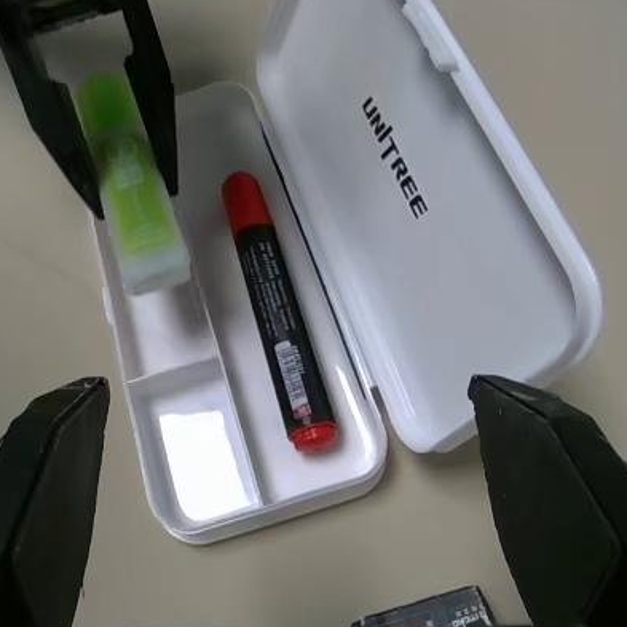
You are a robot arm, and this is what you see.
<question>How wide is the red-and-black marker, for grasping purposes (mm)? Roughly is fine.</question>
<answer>16 mm</answer>
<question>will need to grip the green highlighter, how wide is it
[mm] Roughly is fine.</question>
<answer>22 mm</answer>
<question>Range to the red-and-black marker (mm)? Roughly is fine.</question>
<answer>220 mm</answer>
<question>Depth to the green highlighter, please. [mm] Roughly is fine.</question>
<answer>217 mm</answer>
